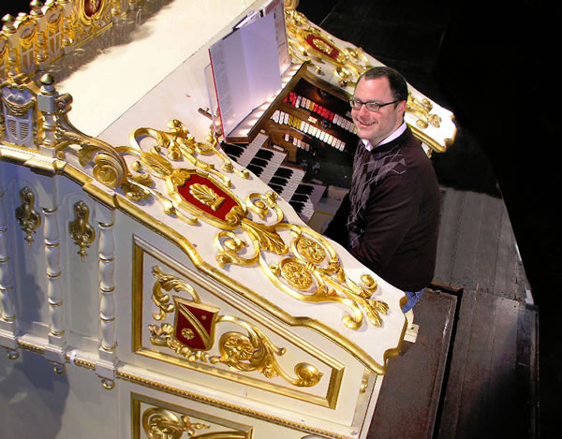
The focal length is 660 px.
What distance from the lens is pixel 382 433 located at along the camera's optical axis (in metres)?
3.32

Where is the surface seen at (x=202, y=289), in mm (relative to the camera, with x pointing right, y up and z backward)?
(-298, -268, -2514)

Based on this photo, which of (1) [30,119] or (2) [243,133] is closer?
(1) [30,119]

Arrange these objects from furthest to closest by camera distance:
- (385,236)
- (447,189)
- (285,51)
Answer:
1. (447,189)
2. (285,51)
3. (385,236)

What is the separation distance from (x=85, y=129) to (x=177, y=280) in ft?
2.38

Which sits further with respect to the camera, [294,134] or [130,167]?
[294,134]

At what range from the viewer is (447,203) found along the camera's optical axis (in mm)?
5238

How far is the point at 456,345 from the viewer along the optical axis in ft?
13.0

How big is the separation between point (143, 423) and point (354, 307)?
3.96 ft

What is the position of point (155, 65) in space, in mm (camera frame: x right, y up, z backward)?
(-627, 765, -3281)

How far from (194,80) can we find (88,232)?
113cm

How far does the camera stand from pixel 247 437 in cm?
283

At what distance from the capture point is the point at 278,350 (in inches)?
100

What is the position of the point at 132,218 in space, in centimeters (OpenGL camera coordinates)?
(-54, 0, -242)

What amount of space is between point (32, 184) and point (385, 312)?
1411 mm

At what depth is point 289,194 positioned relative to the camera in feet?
11.6

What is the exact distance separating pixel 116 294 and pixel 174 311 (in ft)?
0.81

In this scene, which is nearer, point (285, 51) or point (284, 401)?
point (284, 401)

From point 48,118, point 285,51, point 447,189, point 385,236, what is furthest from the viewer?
point 447,189

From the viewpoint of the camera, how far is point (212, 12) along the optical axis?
13.0ft

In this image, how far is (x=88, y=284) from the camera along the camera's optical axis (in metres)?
2.65

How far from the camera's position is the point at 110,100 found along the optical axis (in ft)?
9.47

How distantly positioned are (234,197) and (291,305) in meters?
0.53
